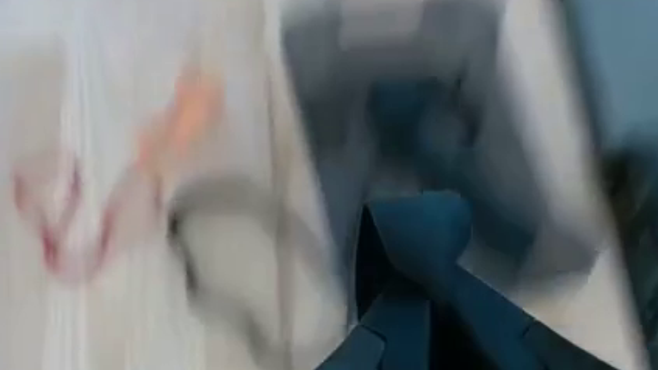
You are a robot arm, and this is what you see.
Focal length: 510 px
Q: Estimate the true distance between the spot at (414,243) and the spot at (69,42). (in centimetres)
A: 36.4 cm.
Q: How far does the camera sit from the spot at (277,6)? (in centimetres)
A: 39.4 cm.
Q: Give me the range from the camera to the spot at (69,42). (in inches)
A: 15.0 in.
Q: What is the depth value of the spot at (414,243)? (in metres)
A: 0.100 m.
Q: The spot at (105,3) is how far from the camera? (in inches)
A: 15.4 in.
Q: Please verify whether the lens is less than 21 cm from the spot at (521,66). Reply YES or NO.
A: NO.
